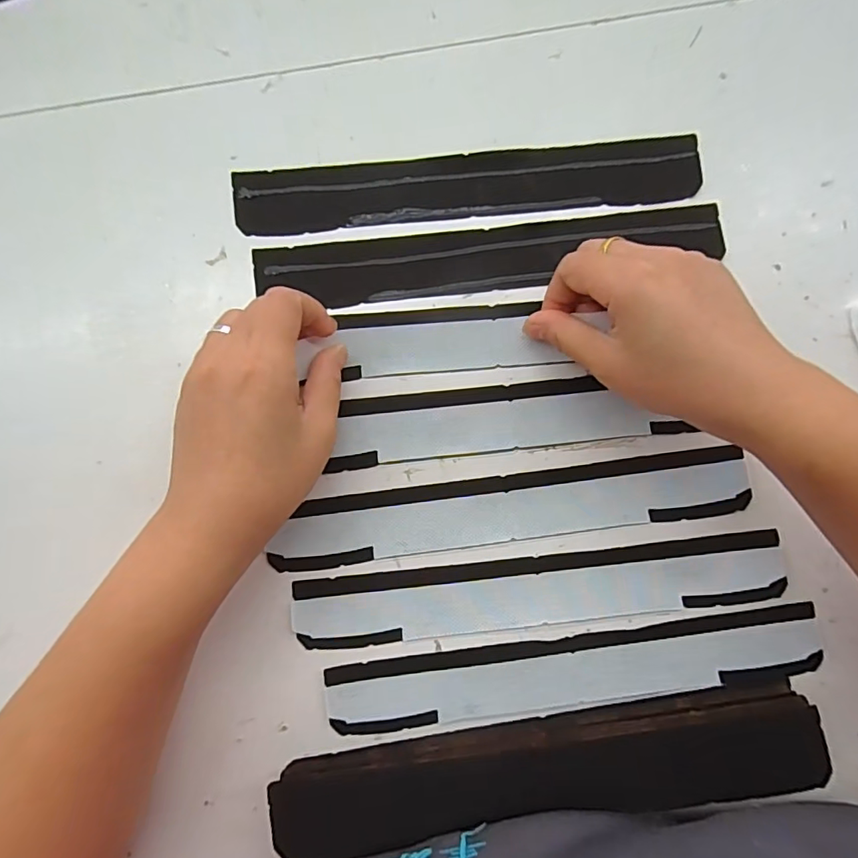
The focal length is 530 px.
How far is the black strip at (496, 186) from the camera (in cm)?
29.5
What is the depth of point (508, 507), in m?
0.28
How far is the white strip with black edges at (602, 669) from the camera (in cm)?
27.8
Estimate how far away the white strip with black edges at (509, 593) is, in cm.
28.3
